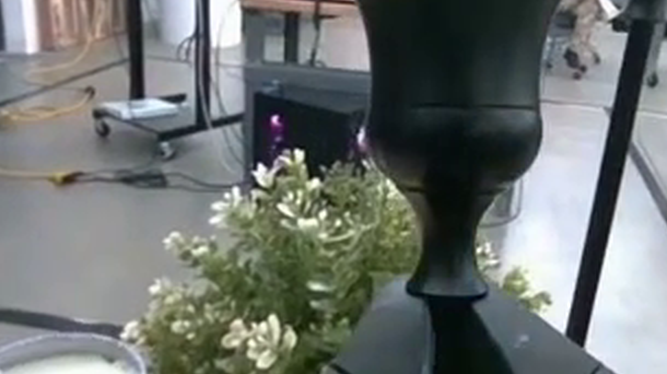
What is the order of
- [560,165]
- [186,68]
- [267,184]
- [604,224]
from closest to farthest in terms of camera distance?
[604,224]
[267,184]
[560,165]
[186,68]

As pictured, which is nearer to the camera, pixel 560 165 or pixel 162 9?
pixel 560 165

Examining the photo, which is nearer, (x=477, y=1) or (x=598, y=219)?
(x=477, y=1)

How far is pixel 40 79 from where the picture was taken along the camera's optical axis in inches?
182.05

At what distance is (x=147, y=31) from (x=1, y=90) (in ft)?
3.347

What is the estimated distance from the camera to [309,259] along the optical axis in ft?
0.935

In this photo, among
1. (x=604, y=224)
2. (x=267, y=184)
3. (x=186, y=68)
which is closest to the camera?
(x=604, y=224)

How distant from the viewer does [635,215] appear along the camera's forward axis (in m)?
3.065

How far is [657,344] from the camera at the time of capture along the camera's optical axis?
2127 millimetres

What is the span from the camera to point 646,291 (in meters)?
2.419

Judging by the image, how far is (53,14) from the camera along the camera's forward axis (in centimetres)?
533.8

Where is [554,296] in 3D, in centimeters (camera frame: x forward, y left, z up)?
(236.2, -75.4, -37.2)

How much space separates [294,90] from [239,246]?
2.505 m

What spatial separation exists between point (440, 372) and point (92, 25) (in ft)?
19.684

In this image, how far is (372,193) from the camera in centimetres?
30.9

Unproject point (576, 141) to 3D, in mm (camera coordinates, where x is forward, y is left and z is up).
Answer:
(4010, -1410, 265)

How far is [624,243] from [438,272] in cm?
294.7

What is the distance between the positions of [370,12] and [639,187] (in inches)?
142.69

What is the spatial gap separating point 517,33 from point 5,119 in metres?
4.155

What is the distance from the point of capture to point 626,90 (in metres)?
0.161

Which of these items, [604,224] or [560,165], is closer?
[604,224]

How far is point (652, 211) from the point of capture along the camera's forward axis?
10.263ft

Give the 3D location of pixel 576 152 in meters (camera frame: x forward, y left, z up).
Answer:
(3.842, -1.351, 0.194)
